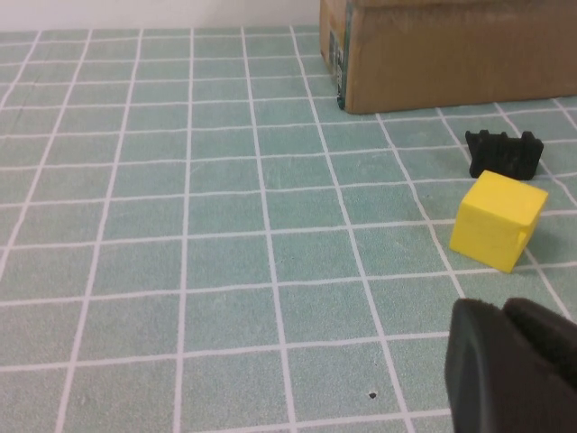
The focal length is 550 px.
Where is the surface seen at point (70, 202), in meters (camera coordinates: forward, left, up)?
(0.357, 0.139, 0.017)

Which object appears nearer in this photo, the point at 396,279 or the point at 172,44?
the point at 396,279

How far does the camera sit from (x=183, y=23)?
562 mm

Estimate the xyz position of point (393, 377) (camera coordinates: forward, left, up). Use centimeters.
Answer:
(26.3, -5.2, -7.1)

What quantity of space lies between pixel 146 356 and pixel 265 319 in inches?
2.44

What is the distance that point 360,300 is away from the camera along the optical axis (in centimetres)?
29.8

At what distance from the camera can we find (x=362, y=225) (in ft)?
1.124

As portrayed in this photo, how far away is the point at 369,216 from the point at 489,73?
0.176 meters

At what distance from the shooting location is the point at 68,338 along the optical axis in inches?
10.92

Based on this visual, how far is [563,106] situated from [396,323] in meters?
0.281

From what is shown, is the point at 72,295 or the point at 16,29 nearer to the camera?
the point at 72,295

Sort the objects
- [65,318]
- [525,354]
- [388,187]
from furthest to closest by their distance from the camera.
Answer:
[388,187] → [65,318] → [525,354]

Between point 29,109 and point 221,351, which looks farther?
point 29,109

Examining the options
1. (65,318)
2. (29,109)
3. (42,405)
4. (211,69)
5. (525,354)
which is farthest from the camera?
(211,69)

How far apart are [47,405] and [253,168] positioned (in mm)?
204

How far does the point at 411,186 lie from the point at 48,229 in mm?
236

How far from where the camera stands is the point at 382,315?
291mm

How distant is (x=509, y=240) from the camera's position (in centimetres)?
29.8

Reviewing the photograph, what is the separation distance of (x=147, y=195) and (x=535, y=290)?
0.243 metres

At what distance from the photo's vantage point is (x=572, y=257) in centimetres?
32.3

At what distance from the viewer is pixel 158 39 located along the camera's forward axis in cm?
54.5

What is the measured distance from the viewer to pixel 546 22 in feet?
1.338

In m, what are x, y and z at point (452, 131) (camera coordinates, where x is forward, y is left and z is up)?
(0.425, -0.129, 0.076)
